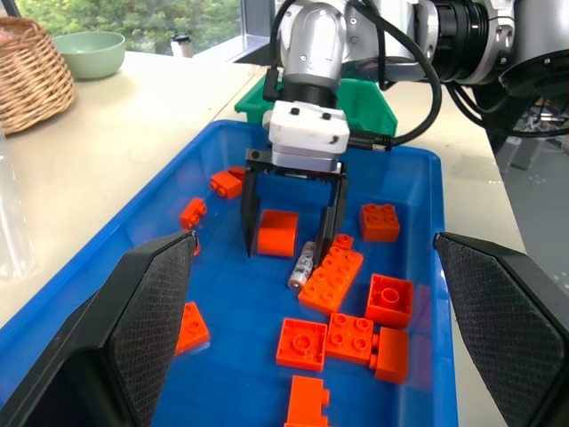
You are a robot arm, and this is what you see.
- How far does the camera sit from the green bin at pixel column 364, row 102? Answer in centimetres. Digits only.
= 43.3
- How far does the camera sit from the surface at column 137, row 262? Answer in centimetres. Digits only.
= 7.4
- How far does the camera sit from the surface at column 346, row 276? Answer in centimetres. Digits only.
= 26.6
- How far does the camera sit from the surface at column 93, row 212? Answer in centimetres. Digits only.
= 35.1
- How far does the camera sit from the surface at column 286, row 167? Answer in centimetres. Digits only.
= 26.0
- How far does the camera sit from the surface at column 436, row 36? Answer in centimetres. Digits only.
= 25.1
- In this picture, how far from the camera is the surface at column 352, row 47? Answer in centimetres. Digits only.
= 25.2
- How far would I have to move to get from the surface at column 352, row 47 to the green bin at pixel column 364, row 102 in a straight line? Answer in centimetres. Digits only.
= 18.9
